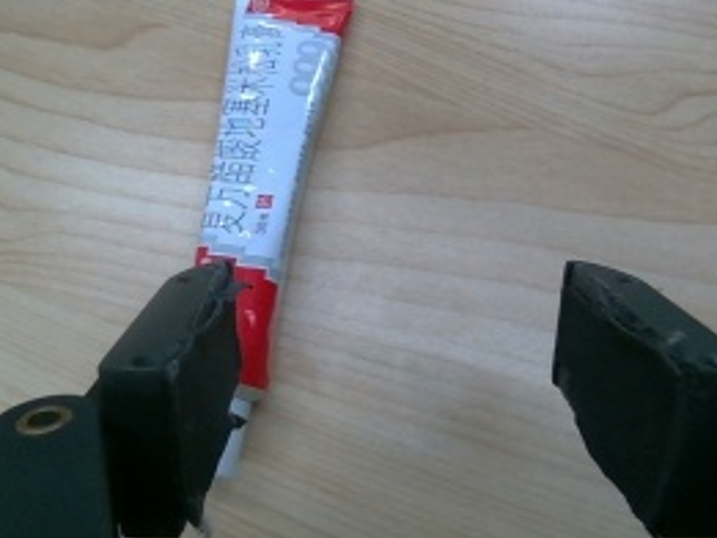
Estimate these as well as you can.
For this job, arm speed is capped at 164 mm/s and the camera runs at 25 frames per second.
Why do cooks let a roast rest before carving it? Resting lets the juices settle back into the meat so less runs out when it is cut.
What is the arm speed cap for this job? 164 mm/s
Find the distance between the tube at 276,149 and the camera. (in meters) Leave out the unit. 0.143
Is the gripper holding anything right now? No, nothing is between its jaws.
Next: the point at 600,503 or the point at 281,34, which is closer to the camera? point at 600,503
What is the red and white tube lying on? The tube is lying on a light surface with a wood grain pattern.
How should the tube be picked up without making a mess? Grip it lightly around the middle so the contents aren't squeezed out.
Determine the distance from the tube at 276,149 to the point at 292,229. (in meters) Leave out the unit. 0.020
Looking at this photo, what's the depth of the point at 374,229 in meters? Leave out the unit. 0.152
